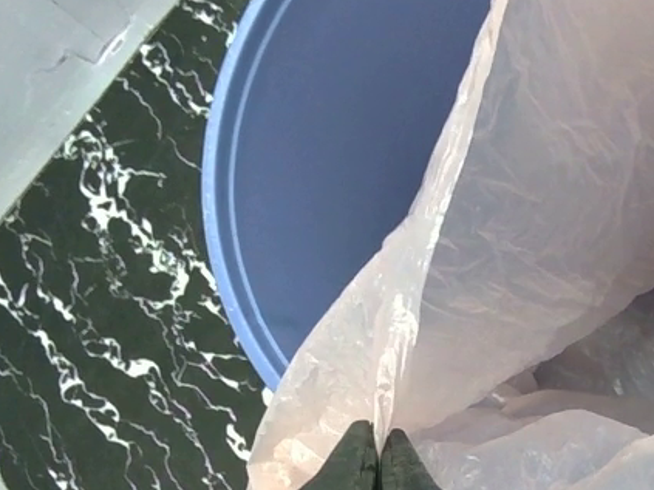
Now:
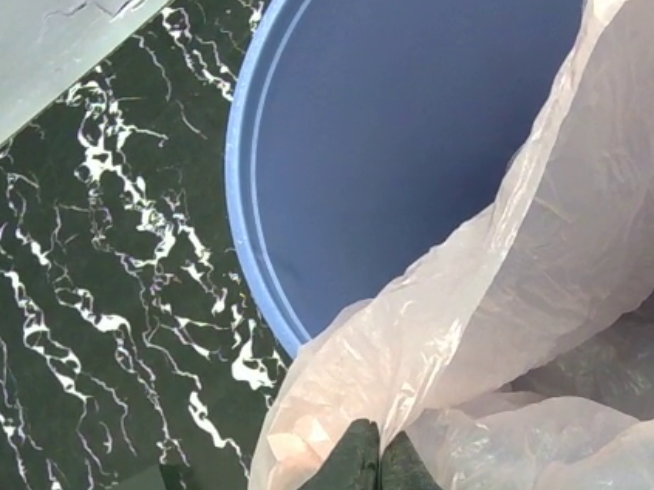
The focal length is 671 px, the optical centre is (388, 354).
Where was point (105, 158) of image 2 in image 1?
[109, 205]
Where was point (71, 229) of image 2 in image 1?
[89, 281]
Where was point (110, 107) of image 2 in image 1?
[106, 154]
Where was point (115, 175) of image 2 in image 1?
[121, 221]
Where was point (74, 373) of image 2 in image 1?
[114, 421]
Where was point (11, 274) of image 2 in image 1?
[40, 333]
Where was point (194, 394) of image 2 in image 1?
[230, 427]
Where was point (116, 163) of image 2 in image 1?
[120, 208]
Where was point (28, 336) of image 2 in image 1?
[65, 391]
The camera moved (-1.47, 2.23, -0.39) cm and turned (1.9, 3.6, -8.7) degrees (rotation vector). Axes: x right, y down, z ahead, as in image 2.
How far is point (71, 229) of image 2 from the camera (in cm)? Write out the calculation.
Same point in image 1: (89, 281)
Lens distortion: small
Without the rotation = (89, 281) rotated by (-1.9, -3.6, 8.7) degrees = (52, 253)
Disparity in y = 253 − 229 = 24 px
Pixels from centre = 253 − 354 = -101 px
Depth = (focal length × move down − pixels from centre × move ahead) ÷ disparity = (671 × 2.23 − (-101) × (-0.39)) ÷ 24 = (1496.33 − 39.39) ÷ 24 = 1456.94 ÷ 24 = 60.7 cm
